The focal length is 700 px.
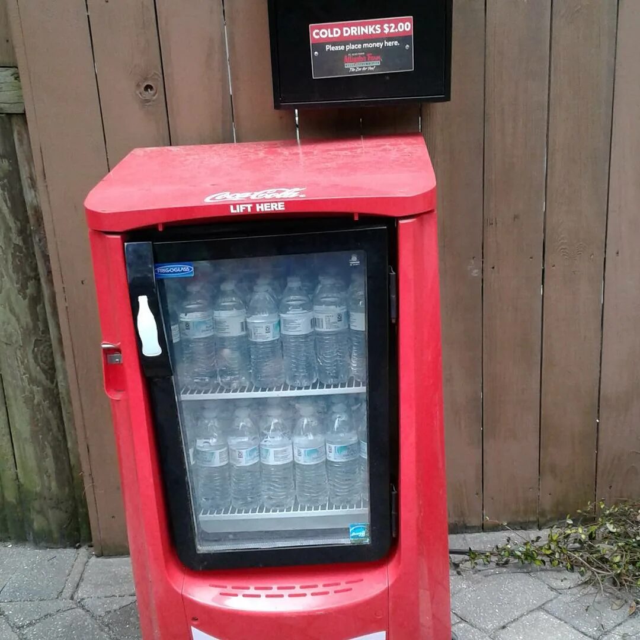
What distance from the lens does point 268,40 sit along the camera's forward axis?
2469mm

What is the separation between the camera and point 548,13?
246cm

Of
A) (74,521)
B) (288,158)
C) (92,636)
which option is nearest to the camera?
(288,158)

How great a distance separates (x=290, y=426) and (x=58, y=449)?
1.23 m

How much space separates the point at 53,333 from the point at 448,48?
1.82 meters

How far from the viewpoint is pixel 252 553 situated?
209 cm

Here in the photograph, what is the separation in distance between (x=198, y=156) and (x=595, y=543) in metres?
2.13

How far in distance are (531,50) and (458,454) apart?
156 cm

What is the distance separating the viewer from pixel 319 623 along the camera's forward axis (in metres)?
2.05

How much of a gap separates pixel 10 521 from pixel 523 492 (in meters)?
2.19

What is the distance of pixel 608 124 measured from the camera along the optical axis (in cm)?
255

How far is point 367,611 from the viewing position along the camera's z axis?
2061mm

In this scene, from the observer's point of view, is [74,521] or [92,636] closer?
[92,636]

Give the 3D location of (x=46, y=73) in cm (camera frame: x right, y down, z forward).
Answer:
(-97, -87, 248)

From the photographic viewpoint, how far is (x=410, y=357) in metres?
1.90

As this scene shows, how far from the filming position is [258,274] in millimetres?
2092

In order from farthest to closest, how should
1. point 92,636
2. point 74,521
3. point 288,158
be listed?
point 74,521
point 92,636
point 288,158

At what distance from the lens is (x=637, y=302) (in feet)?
8.96

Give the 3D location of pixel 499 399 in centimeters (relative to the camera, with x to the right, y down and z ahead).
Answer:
(72, 32, 282)

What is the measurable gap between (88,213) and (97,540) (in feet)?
5.53

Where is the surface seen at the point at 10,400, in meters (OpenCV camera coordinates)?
(-1.27, 0.33, 2.87)

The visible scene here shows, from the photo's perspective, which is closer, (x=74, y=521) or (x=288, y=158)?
(x=288, y=158)

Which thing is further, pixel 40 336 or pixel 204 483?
pixel 40 336
